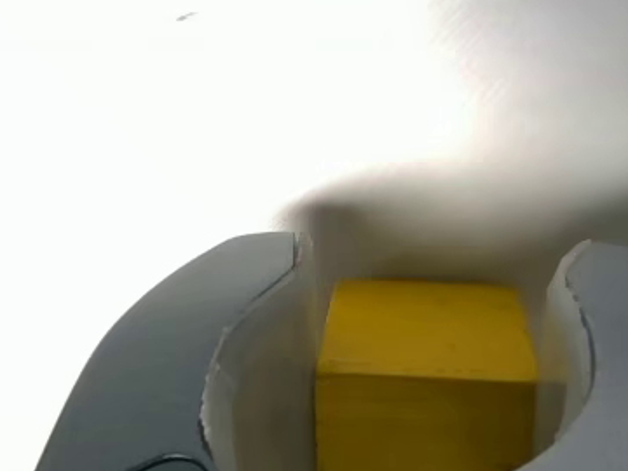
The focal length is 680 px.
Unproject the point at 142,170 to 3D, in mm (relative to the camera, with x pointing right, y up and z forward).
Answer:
(-39, 15, 157)

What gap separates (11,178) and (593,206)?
0.133 meters

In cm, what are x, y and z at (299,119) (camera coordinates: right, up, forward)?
(-0.3, 2.4, 14.6)

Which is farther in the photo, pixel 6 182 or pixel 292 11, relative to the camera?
pixel 6 182

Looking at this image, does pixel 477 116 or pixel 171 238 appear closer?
pixel 477 116

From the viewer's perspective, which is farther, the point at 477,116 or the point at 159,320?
the point at 477,116

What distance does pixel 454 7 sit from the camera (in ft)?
0.433

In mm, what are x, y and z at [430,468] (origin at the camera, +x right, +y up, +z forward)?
(21, -43, 122)

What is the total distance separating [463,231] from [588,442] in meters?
0.086

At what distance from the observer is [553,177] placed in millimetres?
141

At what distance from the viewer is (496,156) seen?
0.141m

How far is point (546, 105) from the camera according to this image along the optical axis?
0.445 ft

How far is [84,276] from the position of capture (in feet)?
0.568

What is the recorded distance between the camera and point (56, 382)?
189 millimetres

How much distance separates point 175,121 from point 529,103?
2.91 inches

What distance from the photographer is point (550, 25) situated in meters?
0.130

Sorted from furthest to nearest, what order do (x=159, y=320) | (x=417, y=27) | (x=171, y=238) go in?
(x=171, y=238) > (x=417, y=27) > (x=159, y=320)

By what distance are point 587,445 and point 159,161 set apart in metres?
0.116

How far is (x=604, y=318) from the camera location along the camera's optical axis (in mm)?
82

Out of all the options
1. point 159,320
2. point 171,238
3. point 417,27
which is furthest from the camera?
point 171,238

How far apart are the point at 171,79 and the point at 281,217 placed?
0.038 meters

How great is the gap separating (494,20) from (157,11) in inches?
2.63

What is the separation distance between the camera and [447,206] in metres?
0.147
